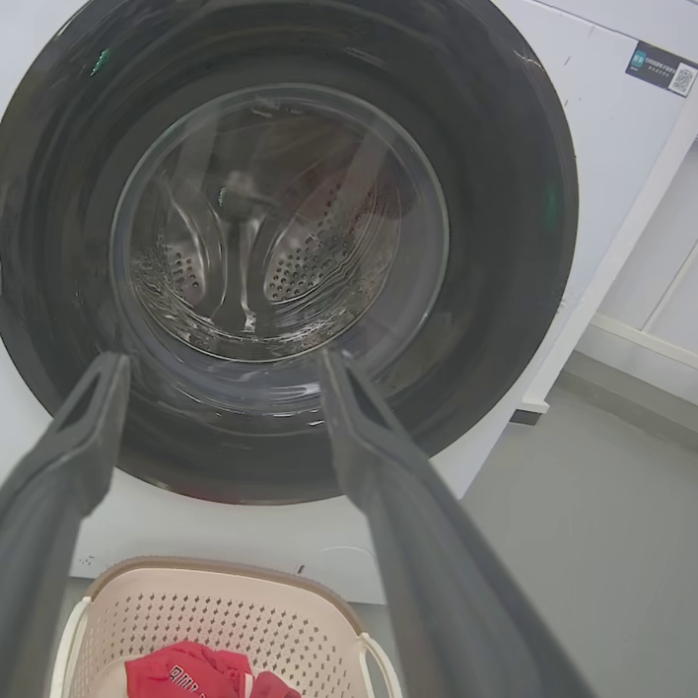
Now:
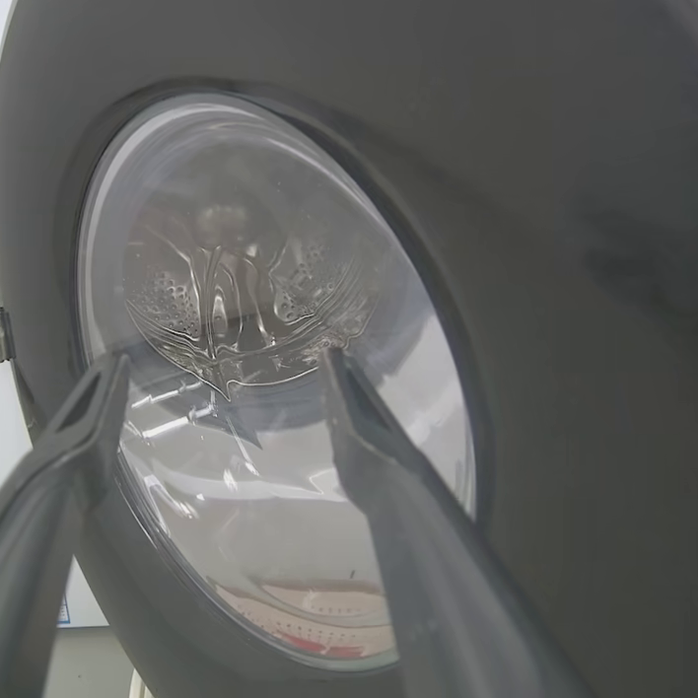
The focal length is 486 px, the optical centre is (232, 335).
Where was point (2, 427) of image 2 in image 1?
out of view
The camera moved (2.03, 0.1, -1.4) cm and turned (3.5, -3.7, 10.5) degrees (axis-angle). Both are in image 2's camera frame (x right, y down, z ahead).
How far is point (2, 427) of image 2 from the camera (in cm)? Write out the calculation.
In image 1: out of view, so can't triangulate
Depth by eye: about 49.1 cm
